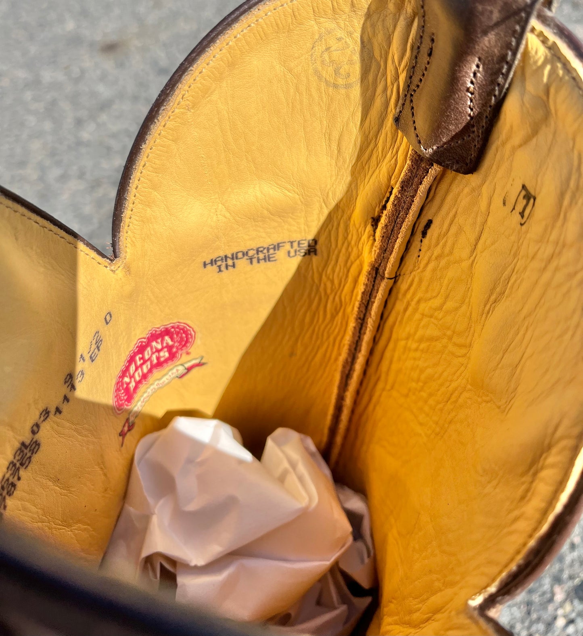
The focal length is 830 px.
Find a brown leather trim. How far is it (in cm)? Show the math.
Pixel: (376, 291)
Edges: (325, 457), (416, 154)
Span in the image = √((416 − 325)² + (457 − 154)²) = 316 px
Physical span ≈ 13.9 cm
Depth = focal length × physical span ÷ span in the image = 830 × 13.9 ÷ 316 = 36.5 cm
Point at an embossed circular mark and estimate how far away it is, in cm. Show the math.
Pixel: (335, 59)
Edges: (328, 29), (343, 88)
Span in the image = √((343 − 328)² + (88 − 29)²) = 61 px
Physical span ≈ 2.4 cm
Depth = focal length × physical span ÷ span in the image = 830 × 2.4 ÷ 61 = 32.7 cm
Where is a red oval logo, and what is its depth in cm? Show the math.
Pixel: (150, 360)
Edges: (113, 406), (185, 323)
Span in the image = √((185 − 113)² + (406 − 323)²) = 110 px
Physical span ≈ 4.7 cm
Depth = focal length × physical span ÷ span in the image = 830 × 4.7 ÷ 110 = 35.5 cm
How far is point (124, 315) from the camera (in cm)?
33.6
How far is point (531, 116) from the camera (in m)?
0.27
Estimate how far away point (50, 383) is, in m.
0.31
